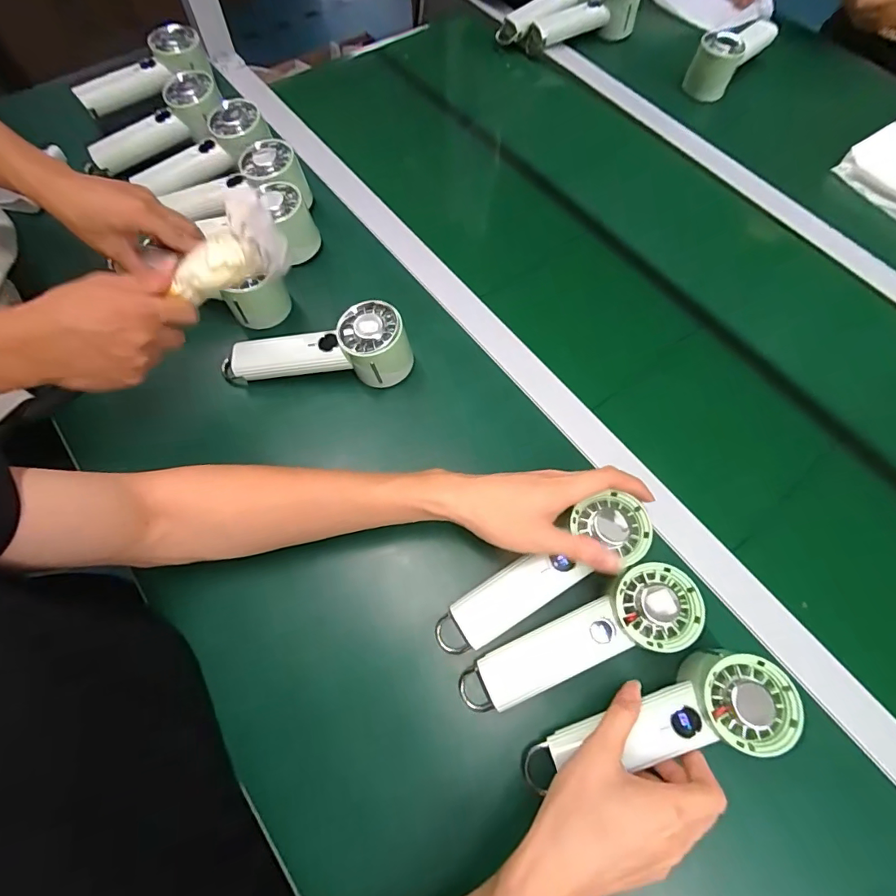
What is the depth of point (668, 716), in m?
0.33
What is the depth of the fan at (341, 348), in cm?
46.5
